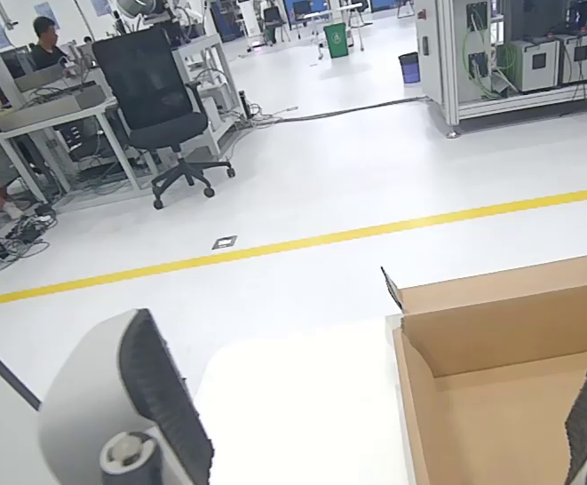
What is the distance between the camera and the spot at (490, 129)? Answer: Roughly 2.92 meters
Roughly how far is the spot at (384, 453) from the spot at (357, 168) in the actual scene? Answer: Roughly 2.71 meters
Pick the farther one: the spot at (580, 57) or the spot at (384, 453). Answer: The spot at (580, 57)
